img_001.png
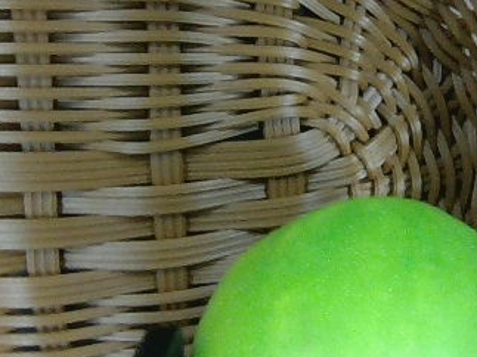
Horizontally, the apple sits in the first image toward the right.
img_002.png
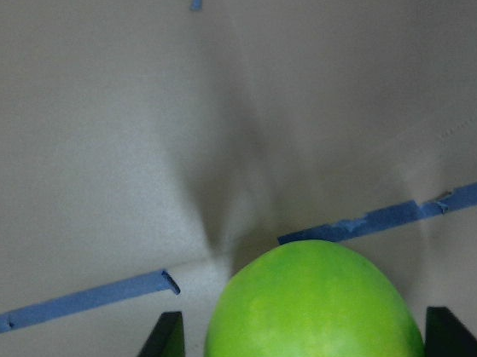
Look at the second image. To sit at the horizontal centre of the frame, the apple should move left.
